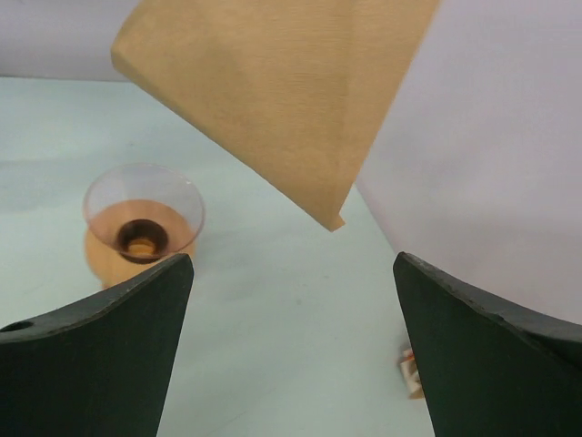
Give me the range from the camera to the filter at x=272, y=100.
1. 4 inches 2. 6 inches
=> 2
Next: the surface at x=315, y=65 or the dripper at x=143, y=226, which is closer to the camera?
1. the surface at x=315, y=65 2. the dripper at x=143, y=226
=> 1
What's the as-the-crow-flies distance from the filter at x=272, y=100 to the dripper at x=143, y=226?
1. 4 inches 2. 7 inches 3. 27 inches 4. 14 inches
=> 4
